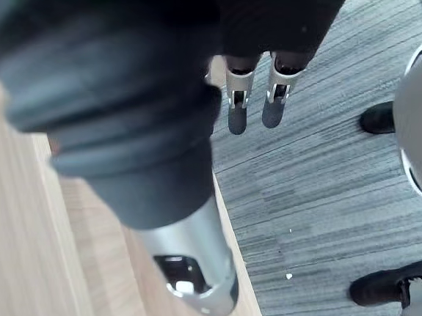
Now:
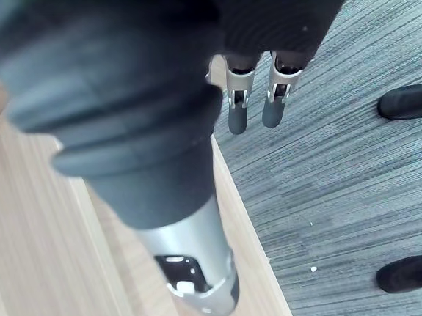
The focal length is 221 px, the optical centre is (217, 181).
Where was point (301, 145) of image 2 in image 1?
[286, 152]
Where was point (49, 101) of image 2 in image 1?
on the gripper
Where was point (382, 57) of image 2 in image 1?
[370, 74]
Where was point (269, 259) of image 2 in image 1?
[246, 263]
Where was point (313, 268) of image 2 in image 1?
[288, 275]
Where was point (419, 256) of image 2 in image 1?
[391, 270]
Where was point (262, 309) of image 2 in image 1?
[234, 314]
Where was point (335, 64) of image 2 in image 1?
[326, 77]
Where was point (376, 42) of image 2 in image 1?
[366, 60]
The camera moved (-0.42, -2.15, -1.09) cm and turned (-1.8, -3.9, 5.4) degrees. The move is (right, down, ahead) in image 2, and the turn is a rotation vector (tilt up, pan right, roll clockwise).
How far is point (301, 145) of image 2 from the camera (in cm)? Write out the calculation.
Match in image 1: (286, 152)
Lens distortion: small
Without the rotation = (286, 152) rotated by (1.8, 3.9, -5.4) degrees = (300, 137)
Shift in y = 137 - 145 = -8 px, too small to triangulate
Depth ≈ 59.0 cm
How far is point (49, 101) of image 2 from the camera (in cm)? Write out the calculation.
Match in image 1: it moves with the camera, so can't triangulate
Depth ≈ 4.1 cm
